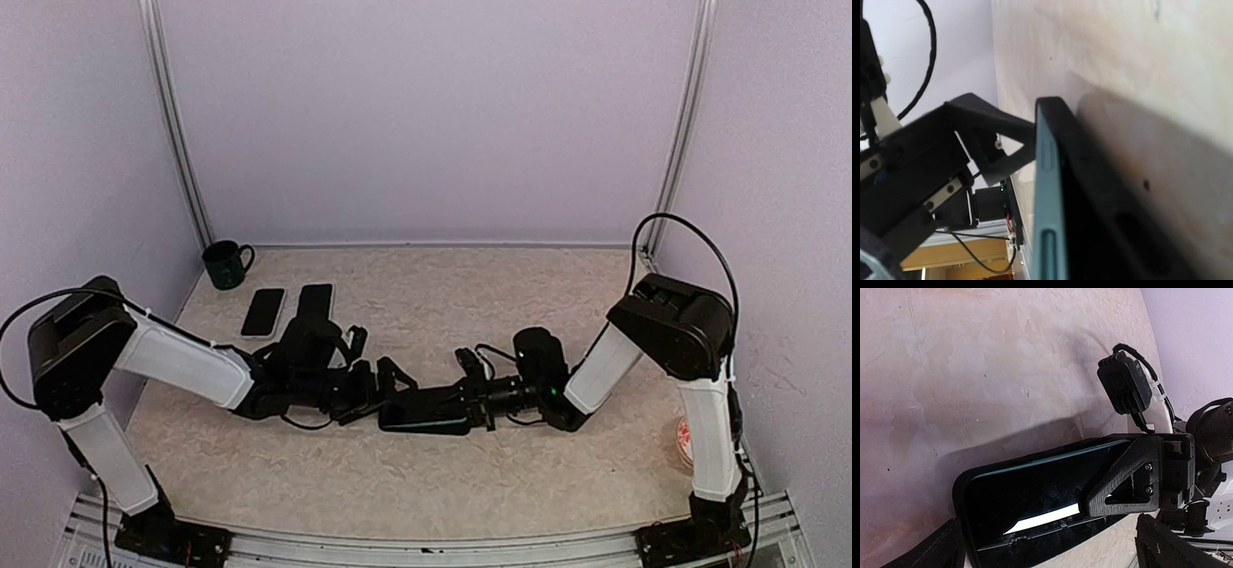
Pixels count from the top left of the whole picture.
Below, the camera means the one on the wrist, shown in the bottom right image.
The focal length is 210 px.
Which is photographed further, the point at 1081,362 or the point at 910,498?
the point at 1081,362

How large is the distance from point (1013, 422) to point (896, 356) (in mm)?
87

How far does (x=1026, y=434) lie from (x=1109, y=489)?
0.239 ft

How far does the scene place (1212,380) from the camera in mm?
492

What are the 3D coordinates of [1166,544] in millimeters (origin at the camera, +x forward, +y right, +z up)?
(63, 47, -46)

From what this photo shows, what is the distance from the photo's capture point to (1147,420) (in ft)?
0.59

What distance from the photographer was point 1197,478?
0.19 metres

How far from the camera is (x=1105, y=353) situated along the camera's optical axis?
0.25 m

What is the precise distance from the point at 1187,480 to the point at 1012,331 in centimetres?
18.7

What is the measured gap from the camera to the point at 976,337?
0.396 feet

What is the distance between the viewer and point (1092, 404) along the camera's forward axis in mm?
217

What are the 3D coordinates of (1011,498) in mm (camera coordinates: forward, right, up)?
(109, -20, -39)

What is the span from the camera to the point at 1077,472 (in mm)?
136

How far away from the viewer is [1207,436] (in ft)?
0.58

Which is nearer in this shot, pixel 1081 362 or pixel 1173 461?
pixel 1173 461

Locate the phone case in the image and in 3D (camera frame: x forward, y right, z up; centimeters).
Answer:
(960, 489), at (9.6, -4.4, -3.1)

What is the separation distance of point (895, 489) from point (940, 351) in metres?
0.08

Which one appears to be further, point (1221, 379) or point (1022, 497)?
point (1221, 379)
